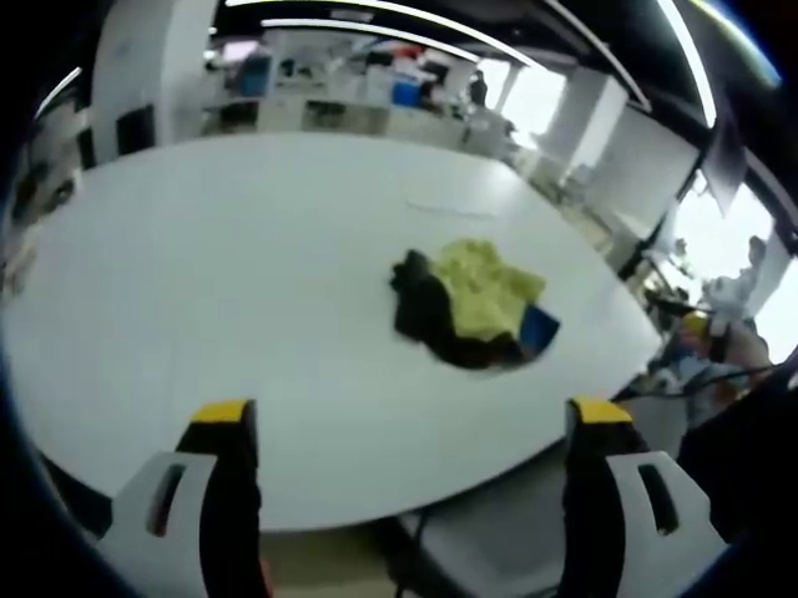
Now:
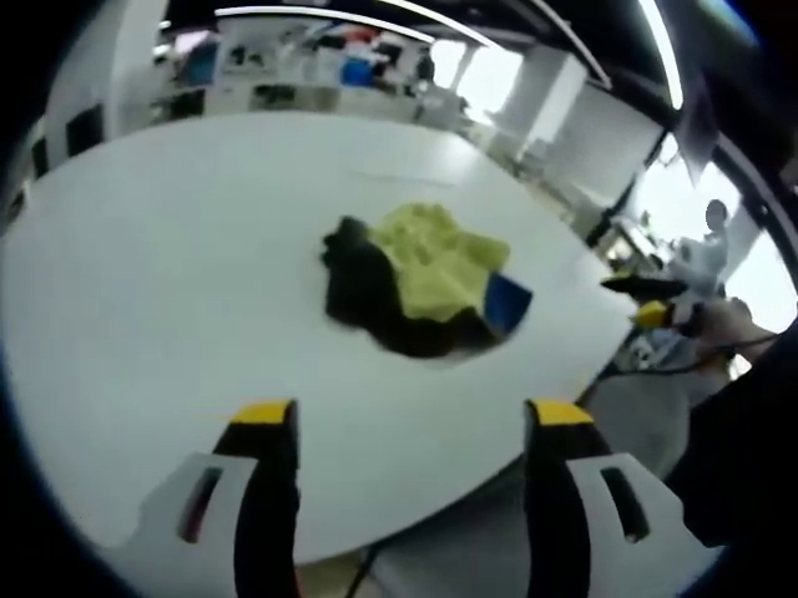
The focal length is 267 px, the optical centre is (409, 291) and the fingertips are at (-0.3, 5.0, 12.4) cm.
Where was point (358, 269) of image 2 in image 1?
[421, 297]
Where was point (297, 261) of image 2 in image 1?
[364, 285]
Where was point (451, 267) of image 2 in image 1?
[495, 296]
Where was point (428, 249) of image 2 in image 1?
[478, 282]
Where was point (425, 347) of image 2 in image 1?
[470, 359]
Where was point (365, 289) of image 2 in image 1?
[433, 315]
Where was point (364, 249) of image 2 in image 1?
[427, 280]
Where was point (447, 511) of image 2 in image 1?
[474, 490]
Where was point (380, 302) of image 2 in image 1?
[441, 324]
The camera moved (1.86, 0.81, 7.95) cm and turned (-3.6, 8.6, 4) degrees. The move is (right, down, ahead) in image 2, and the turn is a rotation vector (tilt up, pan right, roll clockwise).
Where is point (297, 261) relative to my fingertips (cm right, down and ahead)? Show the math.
Match in image 1: (364, 285)
Lens distortion: too large to triangulate
Estimated depth ≈ 32.1 cm
Right of the camera ≈ -14.5 cm
Down from the camera ≈ -4.0 cm
Offset = (right, down, depth) - fingertips = (-14.5, -4.0, 32.1) - (-0.3, 5.0, 12.4) = (-14.2, -9.0, 19.7) cm
Between the fingers? no
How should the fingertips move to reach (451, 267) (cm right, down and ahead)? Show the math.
Match in image 1: (495, 296)
Lens distortion: small
With the camera's turn undone = (495, 296) rotated by (3.6, -8.6, -4) degrees = (452, 275)
Disparity in y = 275 - 267 = 8 px, too small to triangulate
Estimated depth ≈ 36.2 cm
Right of the camera ≈ 5.8 cm
Down from the camera ≈ -3.4 cm
Offset = (right, down, depth) - fingertips = (5.8, -3.4, 36.2) - (-0.3, 5.0, 12.4) = (6.1, -8.4, 23.8) cm
Between the fingers? no
